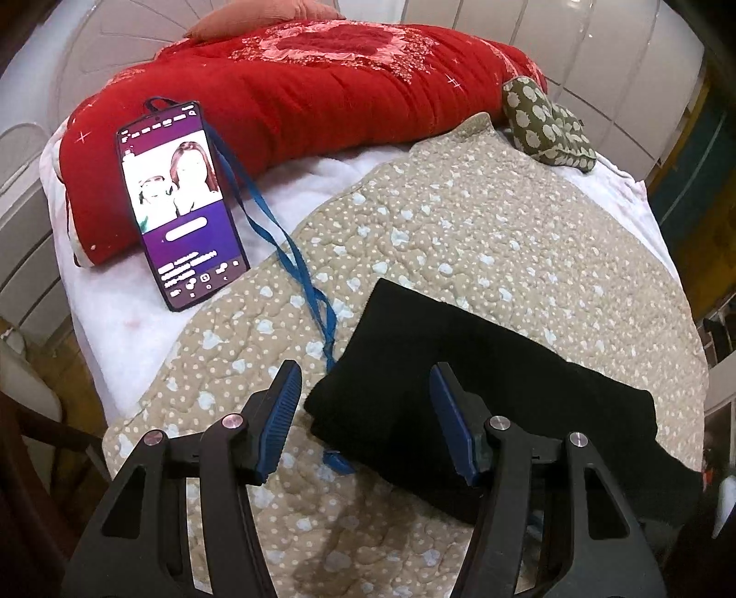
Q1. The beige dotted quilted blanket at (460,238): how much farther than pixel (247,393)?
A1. Approximately 12.5 cm

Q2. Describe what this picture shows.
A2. A two-jawed gripper reaches over a bed with a beige patterned quilt, where a folded black cloth lies near a lit phone, a rolled red blanket and a small green patterned cushion.

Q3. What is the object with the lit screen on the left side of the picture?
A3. It is a smartphone with a blue strap beside it.

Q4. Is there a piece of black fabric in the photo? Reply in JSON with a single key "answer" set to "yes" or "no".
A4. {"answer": "yes"}

